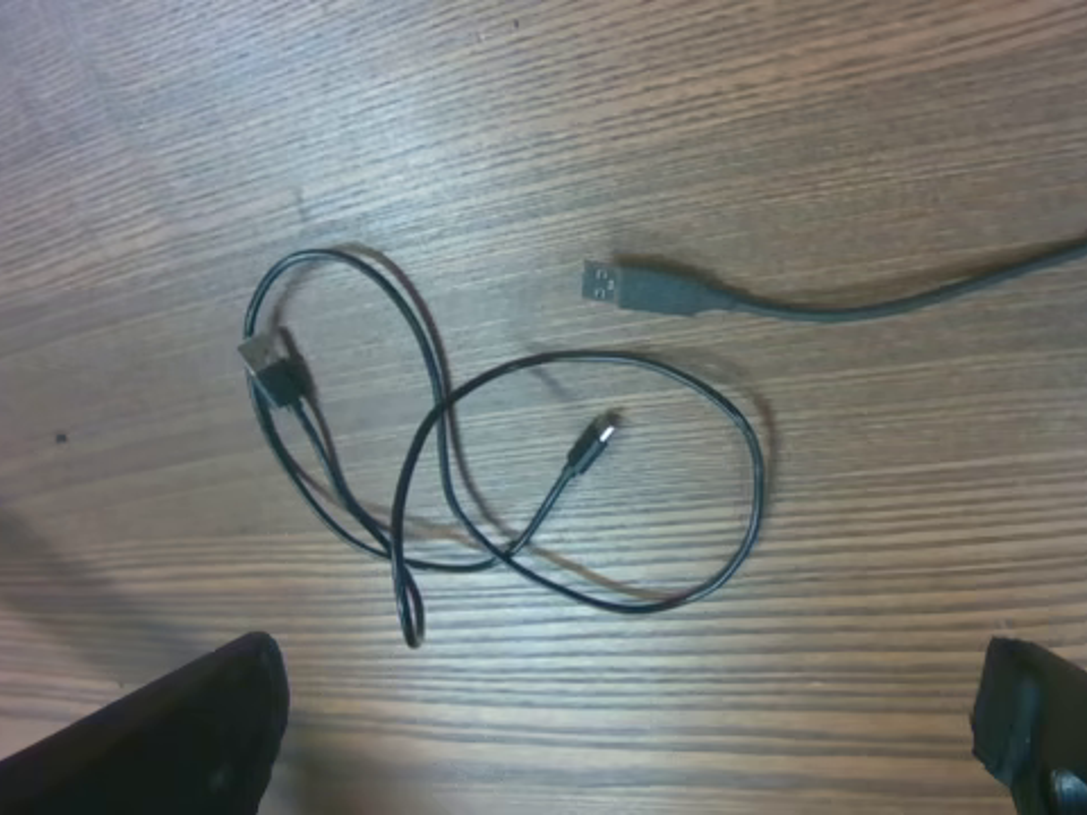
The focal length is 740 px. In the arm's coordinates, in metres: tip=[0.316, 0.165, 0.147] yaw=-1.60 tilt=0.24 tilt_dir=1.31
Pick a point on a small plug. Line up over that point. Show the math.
Small plug: at (275, 363)
Going straight down, the gripper lands at: (757, 340)
Error right in the picture ~ -0.184 m
Error up in the picture ~ -0.020 m
Picture right, in the arm's axes = (cos(yaw), sin(yaw)) = (cos(-1.60), sin(-1.60)) = (-0.029, -1.000)
Picture up, in the arm's axes = (-sin(yaw), cos(yaw)) = (1.000, -0.029)
Move = error right * picture right + error up * picture up = -0.184 * (-0.029, -1.000) + (-0.020) * (1.000, -0.029) = (-0.015, 0.185) m
Target = tip + move = (0.316, 0.165) + (-0.015, 0.185) = (0.301, 0.350) m
Distance to move = sqrt((-0.015)**2 + 0.185**2) = 0.186 m
Lined up before moving (within 0.02 m)? 0.186 >= 0.02, so no
